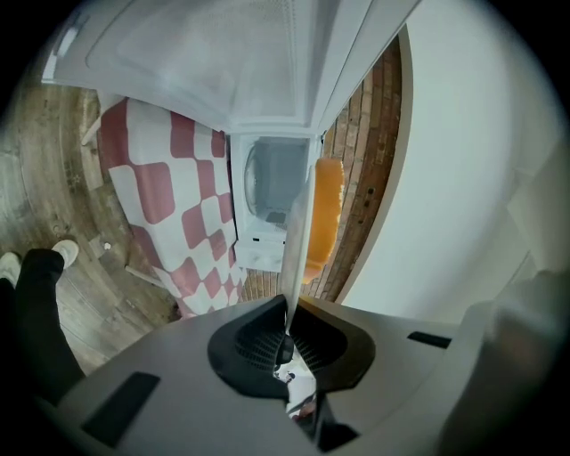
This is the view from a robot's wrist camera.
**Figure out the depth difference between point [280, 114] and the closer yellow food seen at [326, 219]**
10.7 centimetres

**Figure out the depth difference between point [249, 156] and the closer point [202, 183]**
10.7 centimetres

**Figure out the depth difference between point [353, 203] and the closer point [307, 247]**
62.9 centimetres

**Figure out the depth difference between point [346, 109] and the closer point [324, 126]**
26.7 centimetres

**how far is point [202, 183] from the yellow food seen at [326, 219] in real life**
27.8 centimetres

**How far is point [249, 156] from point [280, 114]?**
19.2 centimetres

